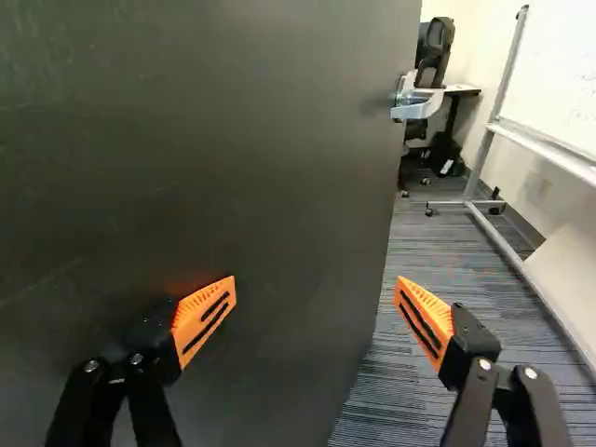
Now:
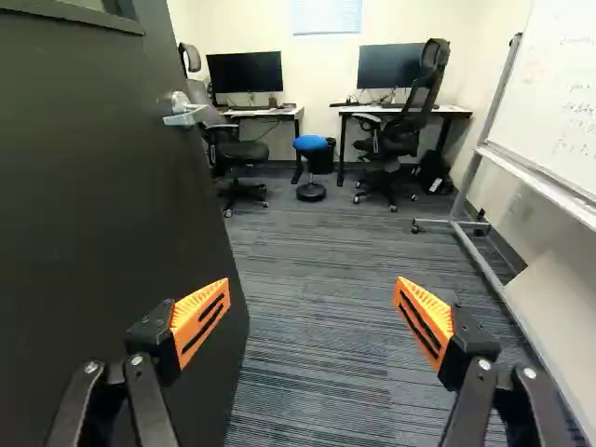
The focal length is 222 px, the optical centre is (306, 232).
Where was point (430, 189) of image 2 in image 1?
[442, 171]
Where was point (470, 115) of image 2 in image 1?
[479, 92]
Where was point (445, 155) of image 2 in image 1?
[455, 135]
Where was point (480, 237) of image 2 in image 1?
[495, 216]
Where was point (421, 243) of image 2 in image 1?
[436, 225]
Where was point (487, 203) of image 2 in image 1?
[501, 181]
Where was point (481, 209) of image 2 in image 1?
[496, 188]
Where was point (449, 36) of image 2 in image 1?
[452, 13]
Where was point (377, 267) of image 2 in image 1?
[396, 252]
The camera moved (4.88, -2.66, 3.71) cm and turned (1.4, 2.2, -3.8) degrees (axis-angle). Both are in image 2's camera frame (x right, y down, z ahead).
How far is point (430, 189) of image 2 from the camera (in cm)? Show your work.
In image 1: (442, 171)
Lens distortion: small
Without the rotation = (442, 171) rotated by (-1.4, -2.2, 3.8) degrees = (433, 187)
Parallax in x = 433 - 430 = 3 px, too small to triangulate
Depth by eye ≈ 228.0 cm
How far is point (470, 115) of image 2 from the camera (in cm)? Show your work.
In image 1: (479, 92)
Lens distortion: small
Without the rotation = (479, 92) rotated by (-1.4, -2.2, 3.8) degrees = (472, 114)
Parallax in x = 472 - 470 = 2 px, too small to triangulate
Depth by eye ≈ 204.1 cm
